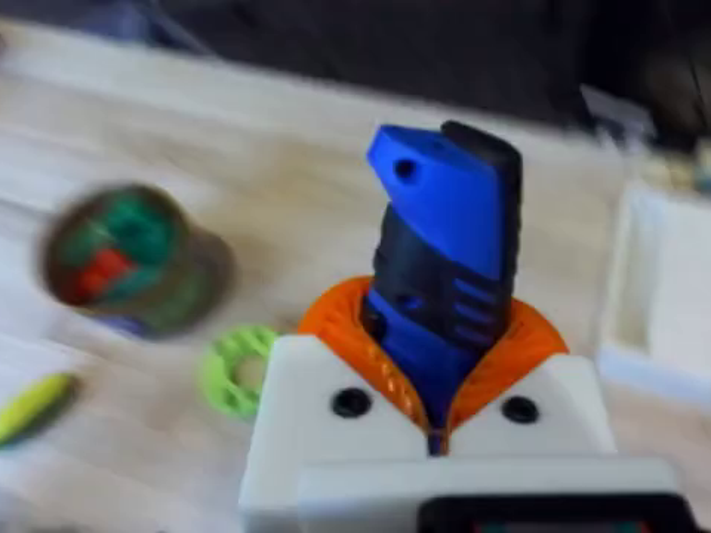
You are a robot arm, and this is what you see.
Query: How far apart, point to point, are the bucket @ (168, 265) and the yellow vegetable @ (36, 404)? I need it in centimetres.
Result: About 18.6cm.
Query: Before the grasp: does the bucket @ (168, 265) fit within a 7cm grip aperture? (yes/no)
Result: No
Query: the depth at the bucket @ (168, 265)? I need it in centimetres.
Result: 49.4cm from the camera.
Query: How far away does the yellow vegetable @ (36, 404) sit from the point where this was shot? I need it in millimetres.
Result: Close to 509mm.
